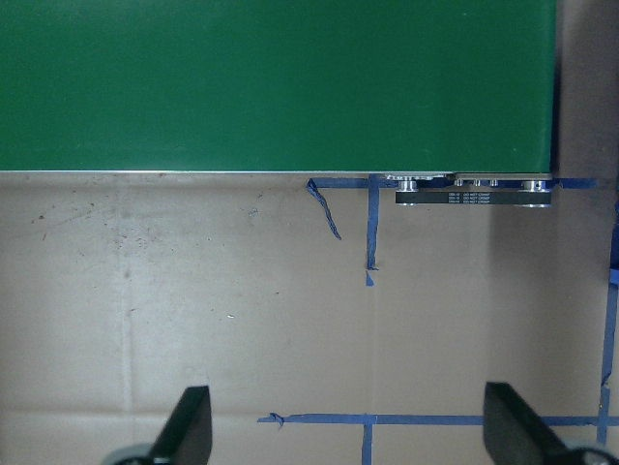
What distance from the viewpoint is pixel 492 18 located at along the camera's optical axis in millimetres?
354

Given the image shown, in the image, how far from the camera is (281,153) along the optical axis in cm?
36.7

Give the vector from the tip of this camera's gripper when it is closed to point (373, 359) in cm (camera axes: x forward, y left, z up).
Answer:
(29.3, -5.1, -7.0)

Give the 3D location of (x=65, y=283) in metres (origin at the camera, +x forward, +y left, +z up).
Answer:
(0.452, 0.248, -0.051)

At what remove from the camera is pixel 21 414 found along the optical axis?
0.47 metres

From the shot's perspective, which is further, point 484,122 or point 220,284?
point 220,284

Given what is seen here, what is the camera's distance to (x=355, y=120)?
36.4cm

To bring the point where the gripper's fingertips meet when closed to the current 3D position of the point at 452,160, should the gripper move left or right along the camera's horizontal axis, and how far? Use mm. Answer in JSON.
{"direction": "right", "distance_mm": 102}

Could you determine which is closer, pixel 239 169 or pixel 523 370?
pixel 239 169

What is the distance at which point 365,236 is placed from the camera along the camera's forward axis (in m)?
0.44

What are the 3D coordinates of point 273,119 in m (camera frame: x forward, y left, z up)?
(0.365, 0.031, 0.091)

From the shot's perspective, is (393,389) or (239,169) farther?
(393,389)

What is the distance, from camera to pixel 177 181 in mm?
440

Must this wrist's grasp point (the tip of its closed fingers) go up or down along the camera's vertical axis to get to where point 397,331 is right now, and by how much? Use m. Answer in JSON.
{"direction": "down", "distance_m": 0.041}

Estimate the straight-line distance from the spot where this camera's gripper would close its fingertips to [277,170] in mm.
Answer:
238

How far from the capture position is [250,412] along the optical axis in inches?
18.13

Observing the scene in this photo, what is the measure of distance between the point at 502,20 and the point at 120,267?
0.41 m

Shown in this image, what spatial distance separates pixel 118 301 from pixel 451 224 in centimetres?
33.9

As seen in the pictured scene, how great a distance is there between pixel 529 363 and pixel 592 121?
9.56 inches

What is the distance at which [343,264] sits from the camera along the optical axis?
44.5 cm

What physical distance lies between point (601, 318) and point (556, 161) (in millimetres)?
162

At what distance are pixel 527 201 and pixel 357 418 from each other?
266 mm

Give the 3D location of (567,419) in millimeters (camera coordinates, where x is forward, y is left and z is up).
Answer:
(454, -259, -190)

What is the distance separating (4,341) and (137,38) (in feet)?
1.10

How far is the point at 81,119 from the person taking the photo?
368 mm
